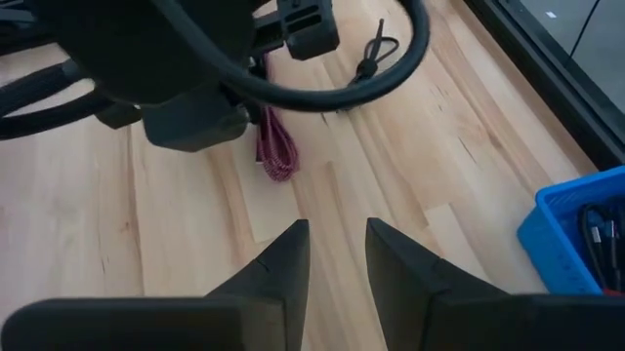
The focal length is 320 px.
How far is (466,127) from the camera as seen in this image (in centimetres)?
28.9

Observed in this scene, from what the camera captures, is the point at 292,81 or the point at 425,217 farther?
the point at 292,81

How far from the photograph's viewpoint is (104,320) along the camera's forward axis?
0.112 ft

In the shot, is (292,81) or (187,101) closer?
(187,101)

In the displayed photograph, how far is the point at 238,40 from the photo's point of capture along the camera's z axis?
119mm

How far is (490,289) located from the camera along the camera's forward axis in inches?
2.47

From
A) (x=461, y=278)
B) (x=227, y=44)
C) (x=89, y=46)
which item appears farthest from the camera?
(x=227, y=44)

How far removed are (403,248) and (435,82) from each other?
27.7cm

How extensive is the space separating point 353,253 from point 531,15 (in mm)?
311

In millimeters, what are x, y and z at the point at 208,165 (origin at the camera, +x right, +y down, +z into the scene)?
(-93, -11, 289)

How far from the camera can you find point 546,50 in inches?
11.67

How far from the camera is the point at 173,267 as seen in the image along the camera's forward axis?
0.251m

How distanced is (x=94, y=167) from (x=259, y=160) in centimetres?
15.8

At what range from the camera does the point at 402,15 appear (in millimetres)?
355

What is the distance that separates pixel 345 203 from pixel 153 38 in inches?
7.70

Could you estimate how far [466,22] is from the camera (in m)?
0.345

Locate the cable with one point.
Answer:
(276, 148)

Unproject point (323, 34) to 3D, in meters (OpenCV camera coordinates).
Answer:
(0.008, -0.087, 0.193)
